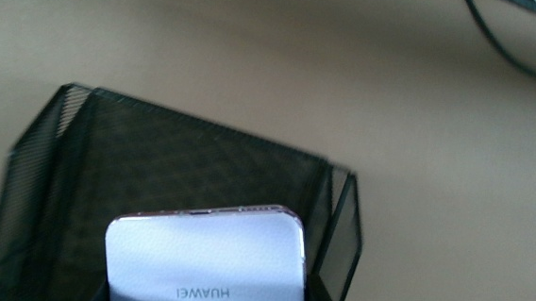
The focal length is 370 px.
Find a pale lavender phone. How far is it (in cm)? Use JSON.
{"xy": [208, 283], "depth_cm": 14.0}
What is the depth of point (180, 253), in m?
0.141
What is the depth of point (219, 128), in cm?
35.8
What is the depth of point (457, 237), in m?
0.400
